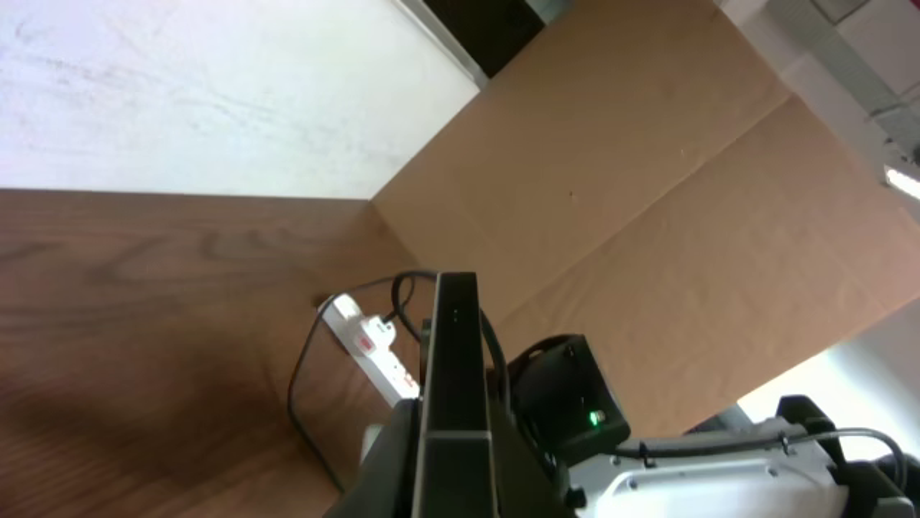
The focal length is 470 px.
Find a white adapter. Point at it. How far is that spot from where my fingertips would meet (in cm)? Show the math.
Where the fingertips would meet: pixel (459, 425), depth ≈ 9.5 cm
White adapter: pixel (365, 335), depth ≈ 63.3 cm
Forward = object depth − fingertip depth = 63.3 − 9.5 = 53.8 cm
Right of the fingertips ≈ -13.2 cm
Down from the fingertips ≈ 7.0 cm
Distance = √(forward² + right² + down²) = √(53.8² + (-13.2)² + 7.0²) = 55.8 cm
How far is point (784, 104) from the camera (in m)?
0.820
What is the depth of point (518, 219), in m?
0.993
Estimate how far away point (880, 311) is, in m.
0.812
